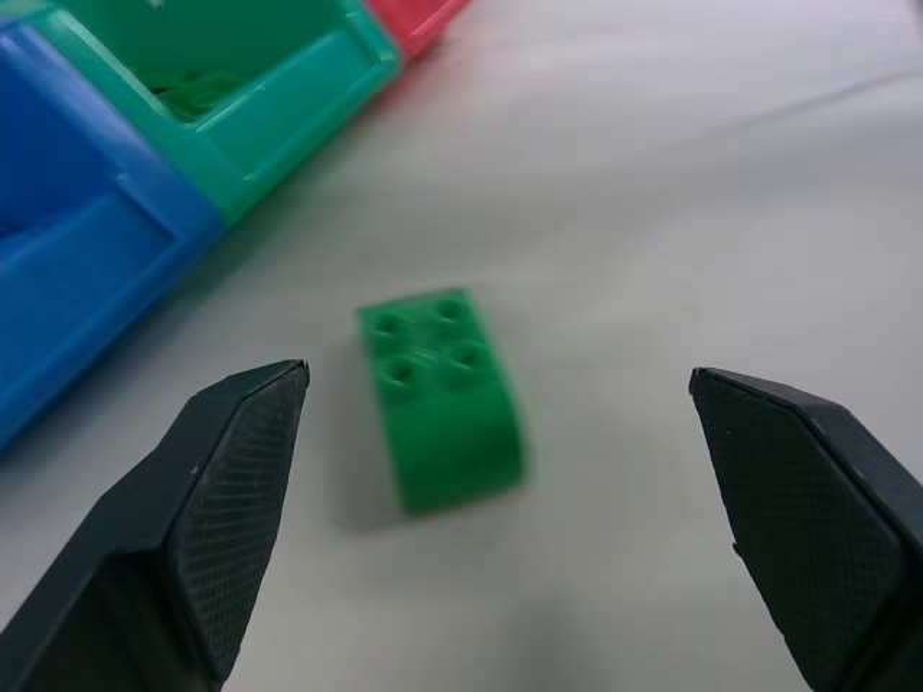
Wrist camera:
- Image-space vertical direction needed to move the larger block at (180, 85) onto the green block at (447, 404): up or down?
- Down.
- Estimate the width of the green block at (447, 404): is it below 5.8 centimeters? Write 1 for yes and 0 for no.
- 1
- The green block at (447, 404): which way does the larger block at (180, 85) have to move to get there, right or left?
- Right.
